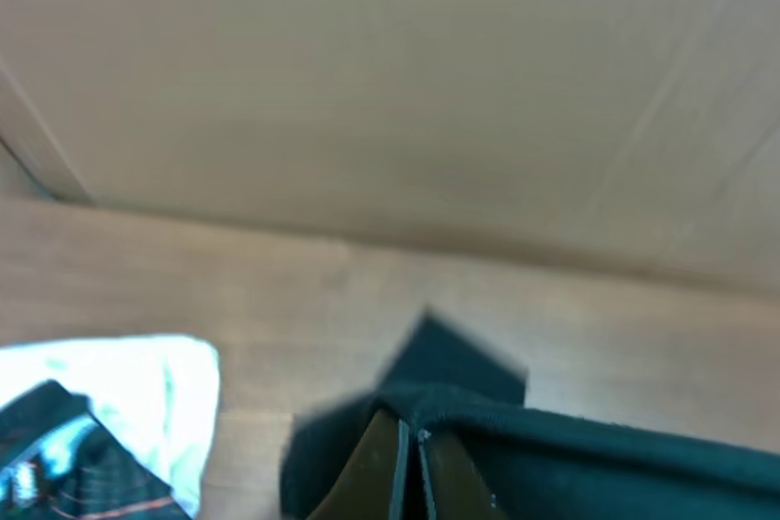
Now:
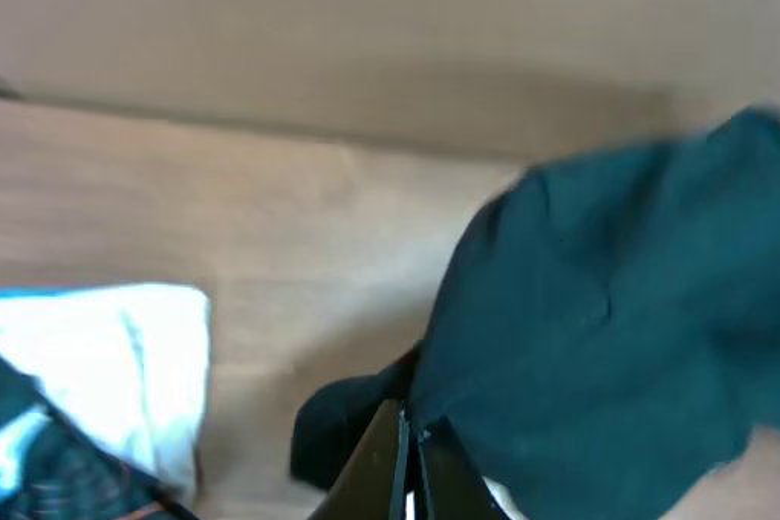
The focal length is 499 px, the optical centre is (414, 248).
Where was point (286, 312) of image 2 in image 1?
[286, 371]
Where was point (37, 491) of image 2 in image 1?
[84, 473]
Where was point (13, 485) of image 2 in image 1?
[66, 467]
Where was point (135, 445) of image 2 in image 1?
[156, 461]
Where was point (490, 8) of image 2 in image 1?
[442, 136]
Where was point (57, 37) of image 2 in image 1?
[134, 158]
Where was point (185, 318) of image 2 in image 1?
[202, 364]
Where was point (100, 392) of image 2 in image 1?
[135, 411]
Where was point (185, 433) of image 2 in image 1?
[195, 460]
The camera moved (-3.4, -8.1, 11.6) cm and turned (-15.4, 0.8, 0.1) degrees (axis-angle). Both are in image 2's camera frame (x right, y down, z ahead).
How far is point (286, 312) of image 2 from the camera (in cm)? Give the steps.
In image 1: (286, 371)
Lens distortion: small
Without the rotation = (286, 371) rotated by (15.4, -0.8, -0.1) degrees = (282, 235)
Parallax in y = 235 - 312 = -77 px
Pixels from centre = 235 - 248 = -13 px
Depth = (focal length * move down - pixels from centre * move ahead) / parallax = (499 * (-8.1) - (-13) * 11.6) / (-77) = (-4041.9 - (-150.8)) / (-77) = -3891.1 / (-77) = 50.5 cm
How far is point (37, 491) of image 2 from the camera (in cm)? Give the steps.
In image 1: (84, 473)
Lens distortion: small
Without the rotation = (84, 473) rotated by (15.4, -0.8, -0.1) degrees = (100, 328)
Parallax in y = 328 - 491 = -163 px
Pixels from centre = 328 - 248 = 80 px
Depth = (focal length * move down - pixels from centre * move ahead) / parallax = (499 * (-8.1) - 80 * 11.6) / (-163) = (-4041.9 - 928) / (-163) = -4969.9 / (-163) = 30.5 cm
